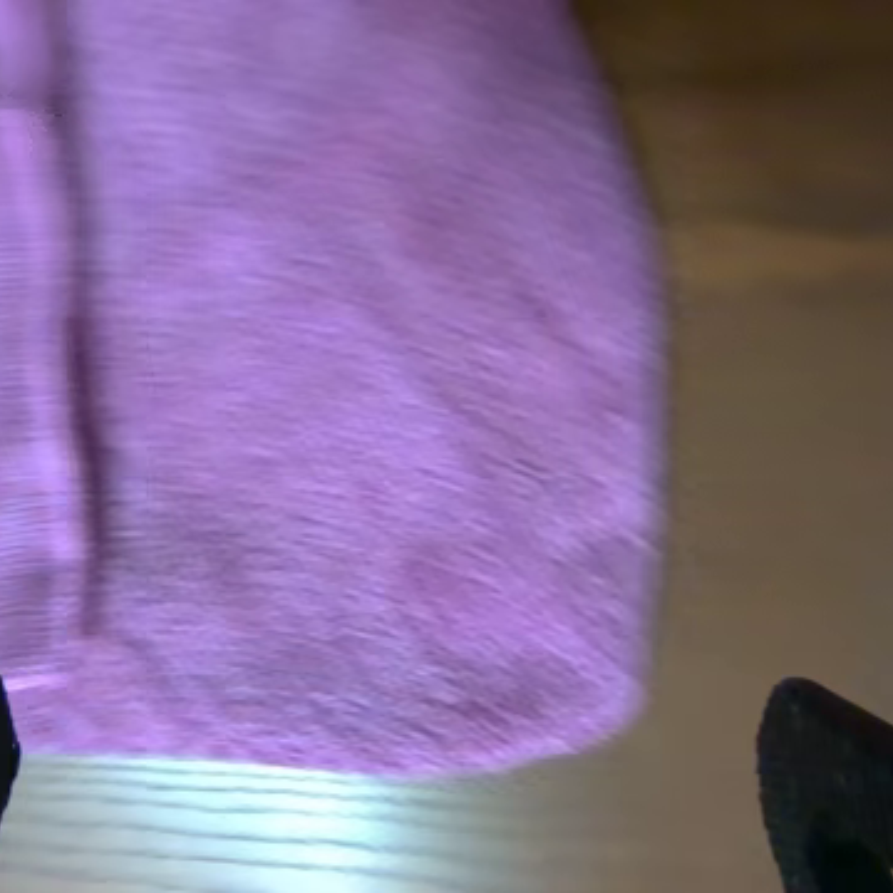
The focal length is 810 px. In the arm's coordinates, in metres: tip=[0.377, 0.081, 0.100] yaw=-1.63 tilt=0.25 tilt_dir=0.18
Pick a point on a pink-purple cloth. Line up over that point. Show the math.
Pink-purple cloth: pixel (177, 363)
Spot straight below the gripper: (407, 501)
Offset right in the picture ≈ -0.057 m
Offset up in the picture ≈ 0.035 m
Picture right, in the arm's axes = (cos(yaw), sin(yaw)) = (cos(-1.63), sin(-1.63)) = (-0.059, -0.998)
Picture up, in the arm's axes = (-sin(yaw), cos(yaw)) = (0.998, -0.059)
Move = offset right * picture right + offset up * picture up = -0.057 * (-0.059, -0.998) + 0.035 * (0.998, -0.059) = (0.038, 0.055) m
Goal = tip + move = (0.377, 0.081) + (0.038, 0.055) = (0.415, 0.136) m
Distance to move = sqrt(0.038^2 + 0.055^2) = 0.067 m
Lined up before the move (within 0.02 m)? 0.067 >= 0.02, so no
